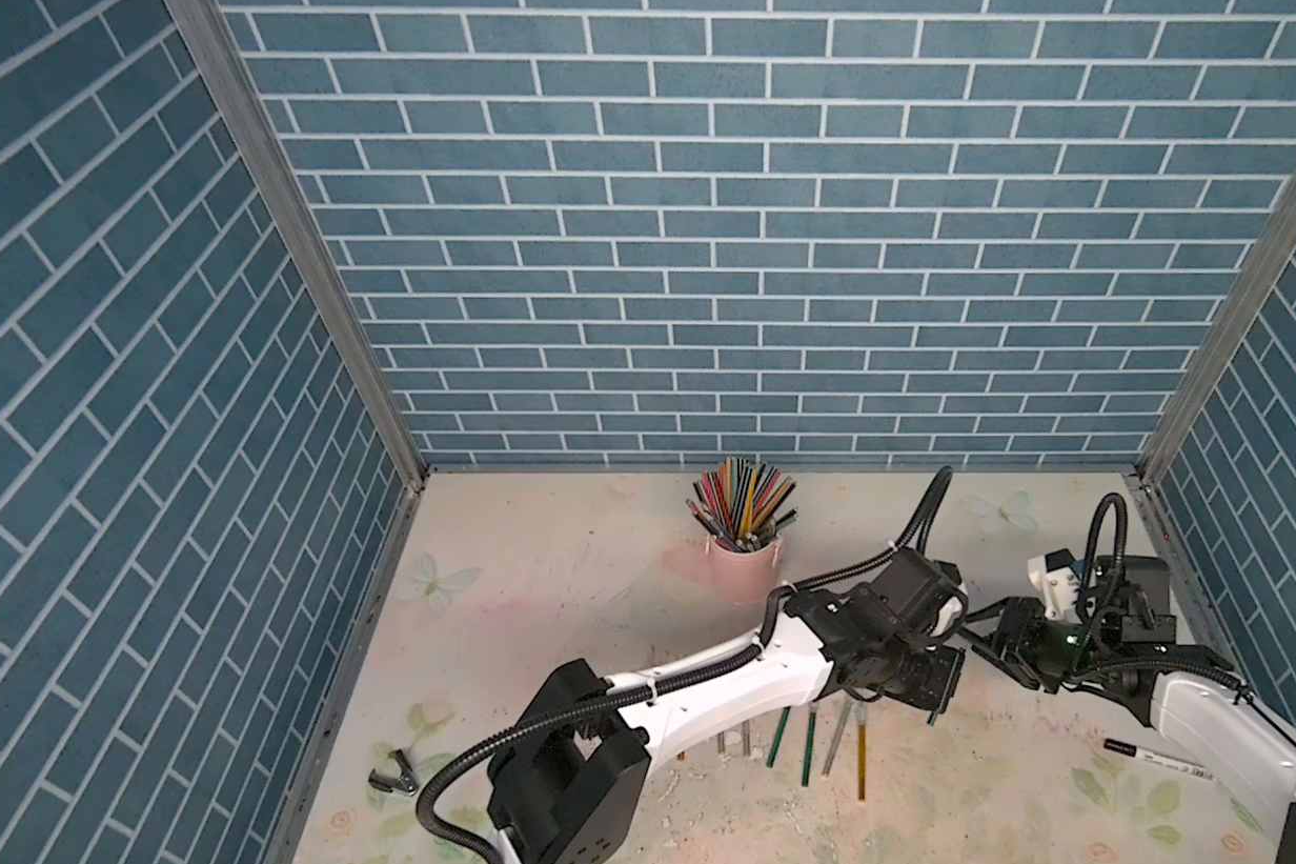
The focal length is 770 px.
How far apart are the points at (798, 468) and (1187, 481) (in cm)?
59.9
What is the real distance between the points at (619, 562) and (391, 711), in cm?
35.0
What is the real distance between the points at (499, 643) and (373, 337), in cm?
46.4
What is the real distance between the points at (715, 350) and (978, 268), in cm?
36.8
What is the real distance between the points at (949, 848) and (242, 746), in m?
0.79
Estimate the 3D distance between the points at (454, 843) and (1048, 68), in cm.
92.0
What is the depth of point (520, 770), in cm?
52.6
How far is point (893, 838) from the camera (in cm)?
87.2
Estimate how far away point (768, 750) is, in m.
0.93
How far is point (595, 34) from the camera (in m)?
0.80
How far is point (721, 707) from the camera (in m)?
0.55
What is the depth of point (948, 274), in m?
1.01
